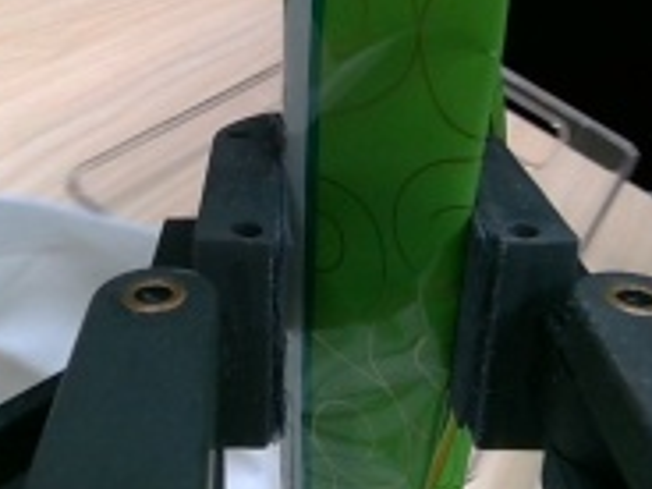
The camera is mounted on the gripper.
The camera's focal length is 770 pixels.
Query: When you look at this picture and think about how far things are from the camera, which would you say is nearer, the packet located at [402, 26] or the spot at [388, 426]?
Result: The packet located at [402, 26] is closest.
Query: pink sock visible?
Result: no
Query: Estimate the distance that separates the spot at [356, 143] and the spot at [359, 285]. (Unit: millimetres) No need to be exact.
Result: It's about 17 millimetres.
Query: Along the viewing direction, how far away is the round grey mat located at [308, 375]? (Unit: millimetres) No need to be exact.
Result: The camera can't see the round grey mat from here.
